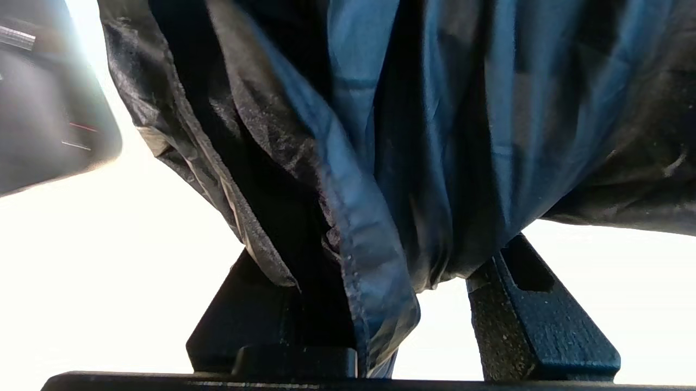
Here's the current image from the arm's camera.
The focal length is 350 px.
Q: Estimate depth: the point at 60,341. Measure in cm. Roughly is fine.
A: 21 centimeters
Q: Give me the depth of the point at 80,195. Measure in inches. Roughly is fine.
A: 7 inches
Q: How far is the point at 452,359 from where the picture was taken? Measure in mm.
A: 294 millimeters
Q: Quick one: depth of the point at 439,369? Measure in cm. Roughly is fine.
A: 30 centimeters
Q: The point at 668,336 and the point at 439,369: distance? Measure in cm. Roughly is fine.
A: 18 centimeters
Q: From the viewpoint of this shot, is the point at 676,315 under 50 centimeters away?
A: yes
